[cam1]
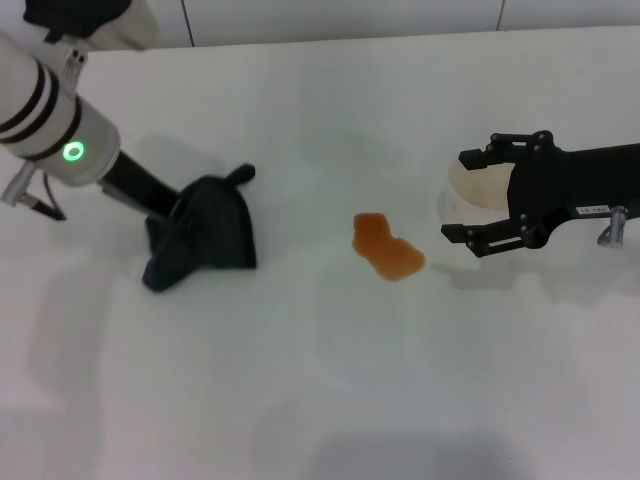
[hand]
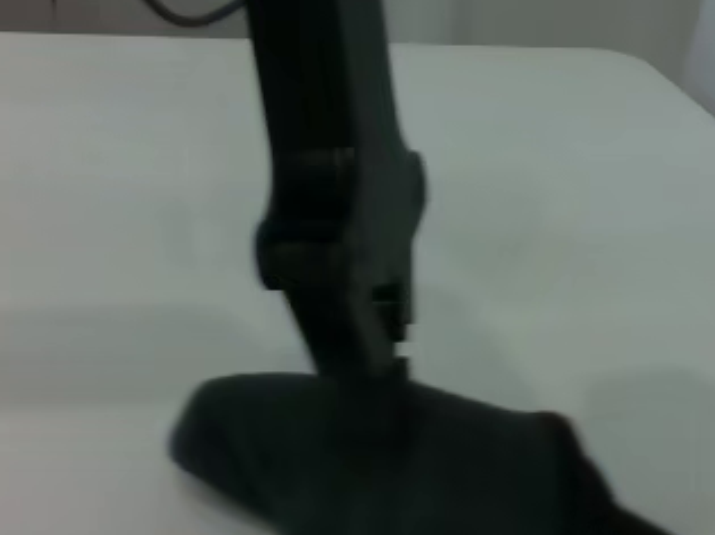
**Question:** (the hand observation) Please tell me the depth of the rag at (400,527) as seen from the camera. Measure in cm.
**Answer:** around 38.7 cm

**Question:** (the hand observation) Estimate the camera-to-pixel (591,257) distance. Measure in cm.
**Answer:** around 59.3 cm

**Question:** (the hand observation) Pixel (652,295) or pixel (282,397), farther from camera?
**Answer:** pixel (652,295)

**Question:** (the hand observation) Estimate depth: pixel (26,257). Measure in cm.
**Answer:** around 52.4 cm

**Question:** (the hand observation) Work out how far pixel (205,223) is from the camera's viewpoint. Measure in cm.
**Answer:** around 56.7 cm

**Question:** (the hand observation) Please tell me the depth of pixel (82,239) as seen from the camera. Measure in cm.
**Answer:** around 54.2 cm

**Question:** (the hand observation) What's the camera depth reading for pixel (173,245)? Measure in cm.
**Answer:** around 54.8 cm

